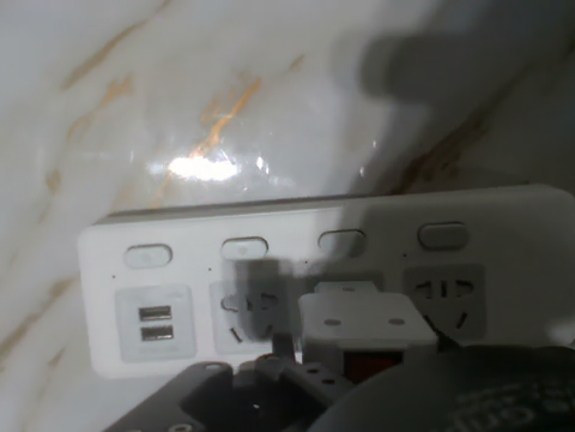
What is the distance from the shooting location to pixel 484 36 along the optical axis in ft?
0.825

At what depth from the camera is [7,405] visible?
0.274 m

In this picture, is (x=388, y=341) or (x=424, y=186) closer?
(x=388, y=341)

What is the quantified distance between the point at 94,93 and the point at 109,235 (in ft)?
0.236

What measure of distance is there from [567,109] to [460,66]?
53 millimetres

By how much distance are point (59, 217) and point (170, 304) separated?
76 millimetres

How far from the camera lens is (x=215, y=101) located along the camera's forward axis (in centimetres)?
25.4

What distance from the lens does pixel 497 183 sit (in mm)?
261

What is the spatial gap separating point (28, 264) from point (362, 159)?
0.171 meters

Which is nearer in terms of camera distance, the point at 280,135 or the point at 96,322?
the point at 96,322

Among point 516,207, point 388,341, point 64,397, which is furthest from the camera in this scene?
point 64,397

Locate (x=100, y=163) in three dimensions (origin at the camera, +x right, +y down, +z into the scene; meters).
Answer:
(-0.090, -0.025, 0.257)

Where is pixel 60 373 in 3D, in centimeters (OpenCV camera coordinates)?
(-11.6, 8.0, 27.2)

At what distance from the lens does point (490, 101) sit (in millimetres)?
256

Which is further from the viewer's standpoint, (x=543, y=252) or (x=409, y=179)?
(x=409, y=179)

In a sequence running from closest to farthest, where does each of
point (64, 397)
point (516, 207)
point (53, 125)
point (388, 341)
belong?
point (388, 341) → point (516, 207) → point (53, 125) → point (64, 397)

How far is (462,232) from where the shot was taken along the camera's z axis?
0.758ft

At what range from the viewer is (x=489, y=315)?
23.7 centimetres

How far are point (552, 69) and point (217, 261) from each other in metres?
0.175

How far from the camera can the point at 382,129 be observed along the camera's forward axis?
25.7 cm

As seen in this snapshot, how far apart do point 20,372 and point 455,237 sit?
222 millimetres

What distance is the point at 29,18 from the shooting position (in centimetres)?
24.6

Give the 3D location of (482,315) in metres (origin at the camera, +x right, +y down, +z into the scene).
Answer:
(0.083, 0.042, 0.237)
